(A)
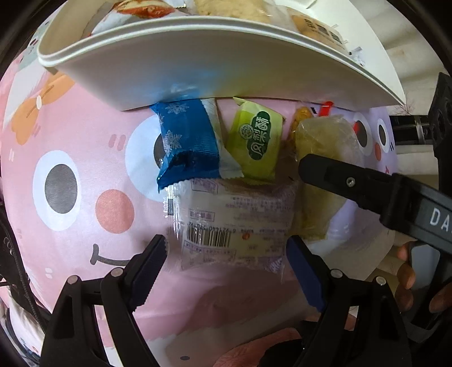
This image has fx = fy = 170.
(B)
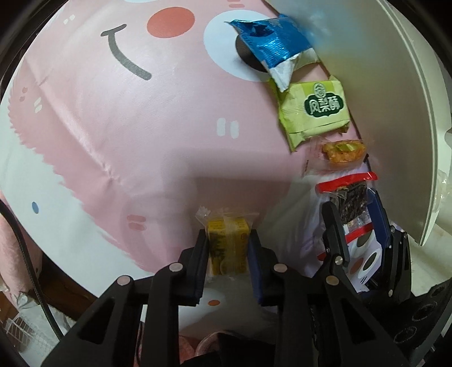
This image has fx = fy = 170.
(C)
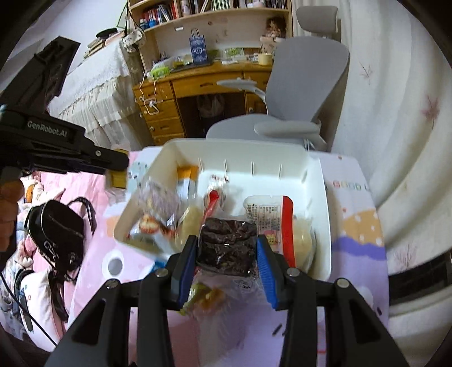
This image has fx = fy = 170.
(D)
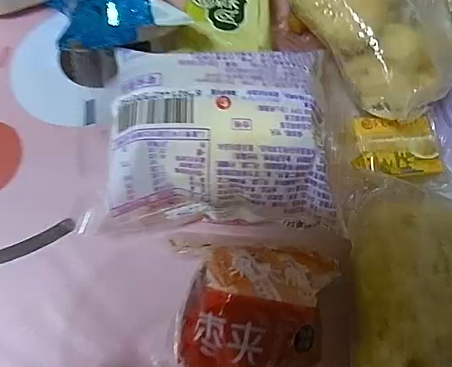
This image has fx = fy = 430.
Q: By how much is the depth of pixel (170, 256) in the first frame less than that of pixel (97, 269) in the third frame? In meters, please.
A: 0.150 metres
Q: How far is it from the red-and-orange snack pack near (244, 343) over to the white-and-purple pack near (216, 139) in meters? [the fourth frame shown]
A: 0.064 metres
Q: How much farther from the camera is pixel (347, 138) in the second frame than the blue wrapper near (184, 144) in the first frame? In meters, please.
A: 0.036 metres
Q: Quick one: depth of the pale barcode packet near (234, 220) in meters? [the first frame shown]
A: 0.100 metres
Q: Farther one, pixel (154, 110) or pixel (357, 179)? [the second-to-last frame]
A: pixel (154, 110)
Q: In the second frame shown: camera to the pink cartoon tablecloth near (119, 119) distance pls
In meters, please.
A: 0.090 metres
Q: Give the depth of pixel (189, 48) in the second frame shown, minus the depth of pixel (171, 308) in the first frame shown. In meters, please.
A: -0.047 metres
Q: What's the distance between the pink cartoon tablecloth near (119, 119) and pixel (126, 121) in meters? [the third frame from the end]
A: 0.006 metres
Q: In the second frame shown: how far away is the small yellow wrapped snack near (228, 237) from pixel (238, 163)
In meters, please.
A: 0.048 metres
